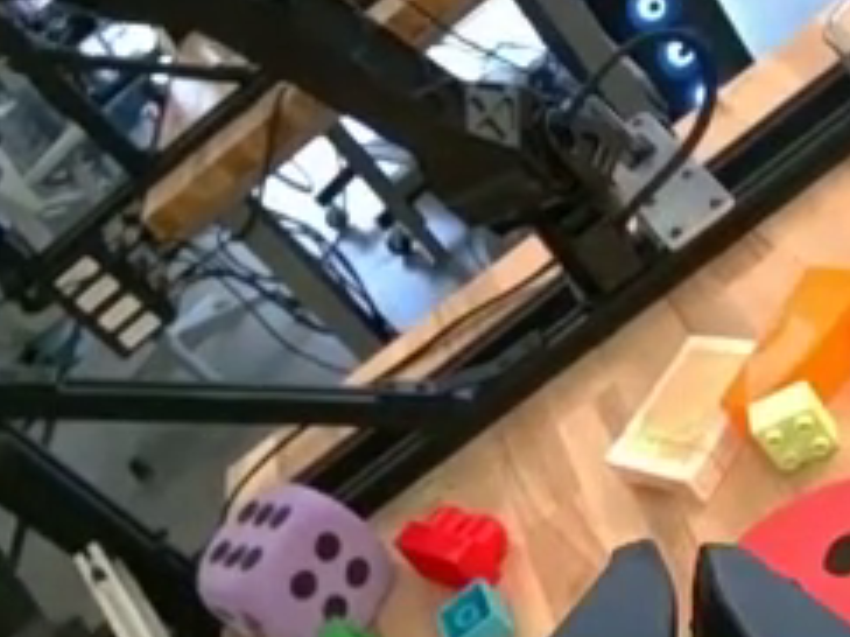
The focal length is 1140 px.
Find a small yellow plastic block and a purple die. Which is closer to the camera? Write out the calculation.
Small yellow plastic block: at (795, 435), depth ~ 54.4 cm
Purple die: at (299, 568), depth ~ 64.1 cm
Comparison: 54.4 < 64.1
Answer: small yellow plastic block
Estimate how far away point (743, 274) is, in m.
0.690
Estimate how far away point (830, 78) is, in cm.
74.4
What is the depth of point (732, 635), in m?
0.088
